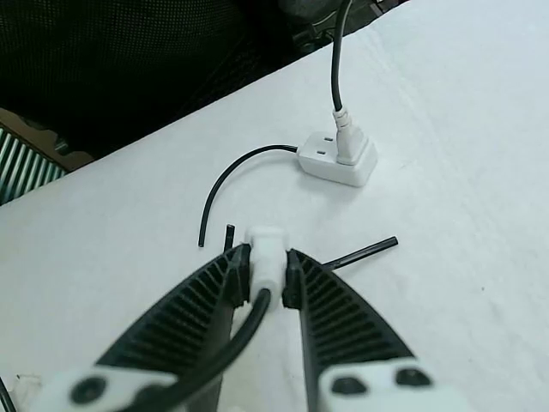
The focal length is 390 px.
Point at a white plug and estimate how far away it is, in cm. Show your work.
Pixel: (266, 245)
Opposite edges: (250, 268), (286, 268)
Size in pixels = 286 - 250 = 36 px
Physical size ≈ 1.2 cm
Distance from the camera = focal length * physical size / size in pixels = 390 * 1.2 / 36 = 13.0 cm
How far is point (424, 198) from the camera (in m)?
0.237
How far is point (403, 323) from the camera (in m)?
0.206
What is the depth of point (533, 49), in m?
0.258
